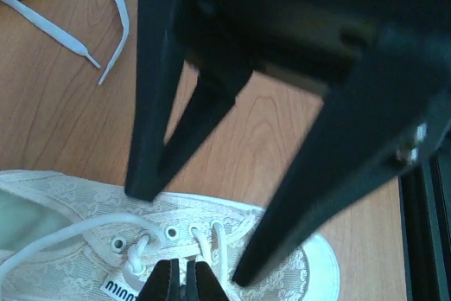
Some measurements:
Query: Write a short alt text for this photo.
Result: A black gripper above a white-laced shoe on a wood-grain surface.
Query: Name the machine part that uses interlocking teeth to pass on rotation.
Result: A gear.
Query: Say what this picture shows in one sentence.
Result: Black gripper fingers hang over a pale, lace-patterned shoe with white laces on a wood-grain surface.
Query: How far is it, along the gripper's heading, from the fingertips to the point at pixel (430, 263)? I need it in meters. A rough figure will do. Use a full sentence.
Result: Ignoring sideways offset, the point at pixel (430, 263) is ahead of the fingertips along the tool axis by 0.15 meters.
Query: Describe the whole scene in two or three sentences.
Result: A pale shoe with a lace-like pattern, metal eyelets and white laces lies along the bottom of the view on a brown wood-grain surface. Dark, blurry gripper parts reach in from above, and two more black tips show at the bottom edge. The ends of a white lace lie on the surface at the upper left, and something black runs along the right edge.
